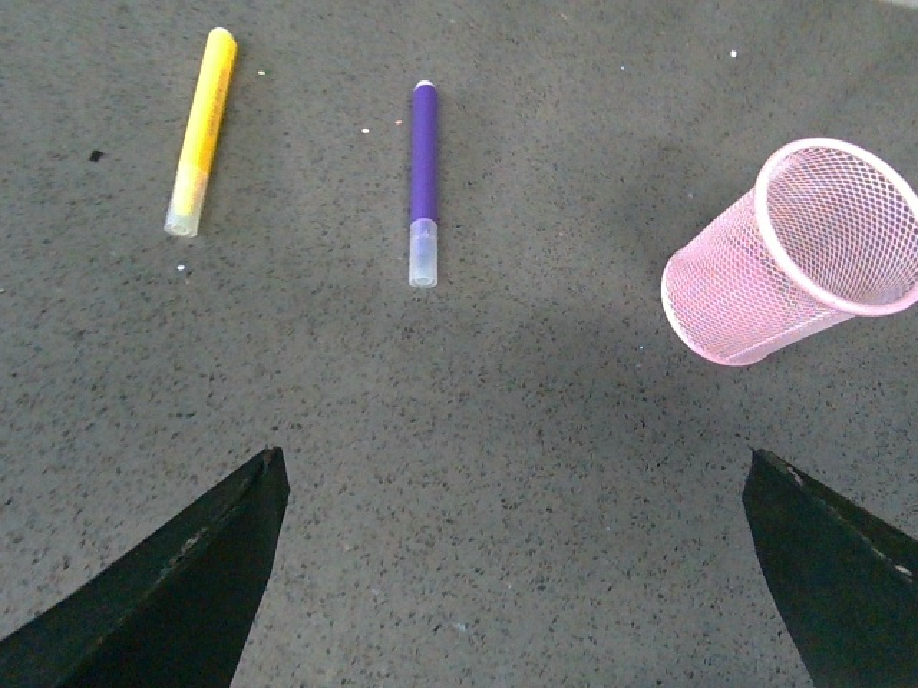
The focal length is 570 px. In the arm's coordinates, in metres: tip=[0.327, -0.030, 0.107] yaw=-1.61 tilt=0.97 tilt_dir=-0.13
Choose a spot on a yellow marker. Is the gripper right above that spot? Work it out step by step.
Yellow marker: at (205, 118)
Spot straight below the gripper: (414, 563)
Gap right in the image ≈ -0.127 m
Gap up in the image ≈ 0.218 m
Image right, in the arm's axes = (cos(yaw), sin(yaw)) = (cos(-1.61), sin(-1.61)) = (-0.039, -0.999)
Image up, in the arm's axes = (-sin(yaw), cos(yaw)) = (0.999, -0.039)
Move = gap right × image right + gap up × image up = -0.127 × (-0.039, -0.999) + 0.218 × (0.999, -0.039) = (0.223, 0.118) m
New position = tip + move = (0.327, -0.030) + (0.223, 0.118) = (0.550, 0.088) m
Distance to move = √(0.223² + 0.118²) = 0.252 m
Lined up (within 0.02 m)? 0.252 ≥ 0.02, so no
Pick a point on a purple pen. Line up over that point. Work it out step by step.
Purple pen: at (422, 254)
Spot straight below the gripper: (414, 563)
Gap right in the image ≈ -0.005 m
Gap up in the image ≈ 0.151 m
Image right, in the arm's axes = (cos(yaw), sin(yaw)) = (cos(-1.61), sin(-1.61)) = (-0.039, -0.999)
Image up, in the arm's axes = (-sin(yaw), cos(yaw)) = (0.999, -0.039)
Move = gap right × image right + gap up × image up = -0.005 × (-0.039, -0.999) + 0.151 × (0.999, -0.039) = (0.151, -0.001) m
New position = tip + move = (0.327, -0.030) + (0.151, -0.001) = (0.478, -0.031) m
Distance to move = √(0.151² + (-0.001)²) = 0.151 m
Lined up already (within 0.02 m)? 0.151 ≥ 0.02, so no
